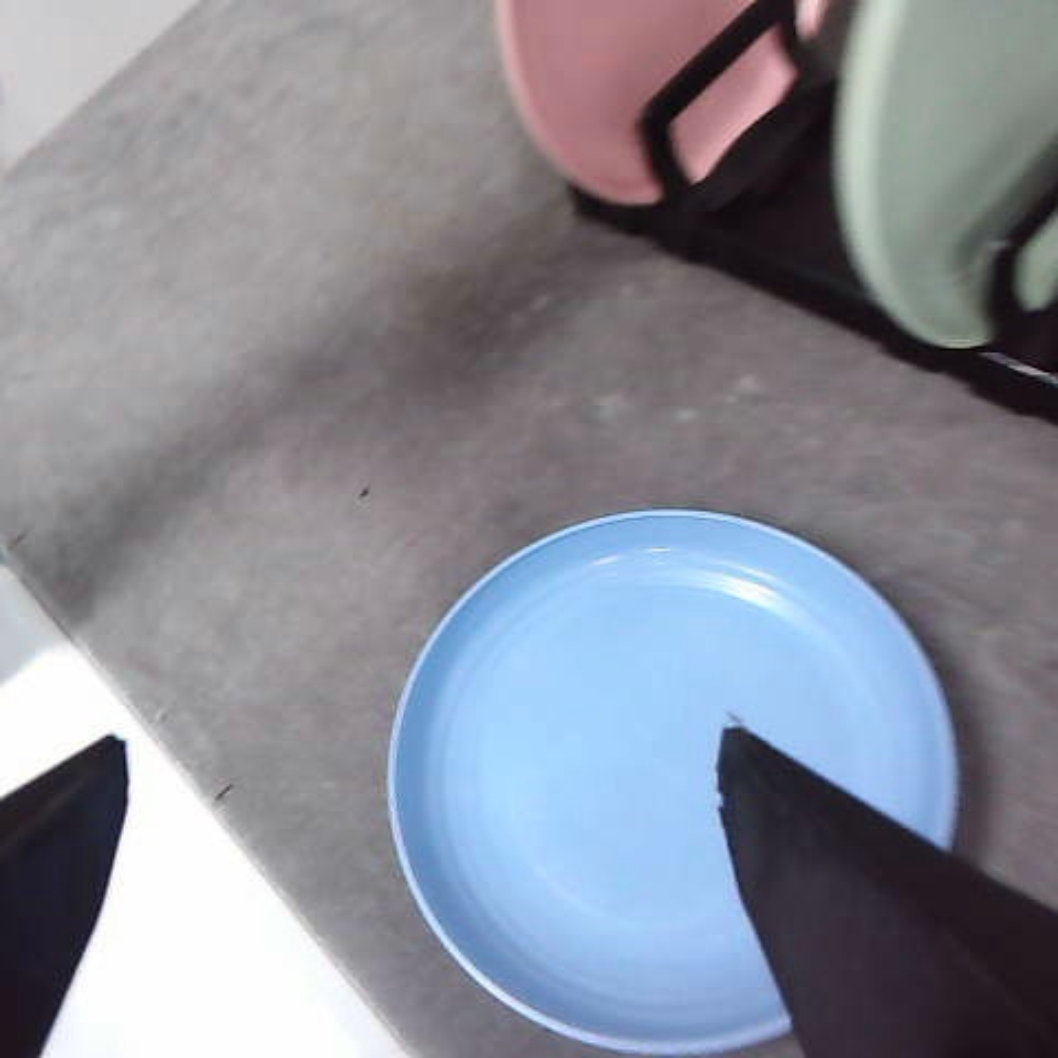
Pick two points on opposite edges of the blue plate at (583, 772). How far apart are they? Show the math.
True size ≈ 20.0 cm
Edges: (476, 981), (844, 565)
Size in the image = √((844 - 476)² + (981 - 565)²) = 555 px
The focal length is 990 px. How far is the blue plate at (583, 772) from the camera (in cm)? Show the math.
Distance = focal length × true size / size in the image = 990 × 20.0 / 555 = 35.7 cm
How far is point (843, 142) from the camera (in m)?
0.323
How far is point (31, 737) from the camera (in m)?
0.497
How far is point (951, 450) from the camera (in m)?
0.405
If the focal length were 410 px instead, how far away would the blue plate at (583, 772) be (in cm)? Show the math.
Distance = focal length × true size / size in the image = 410 × 20.0 / 555 = 14.8 cm
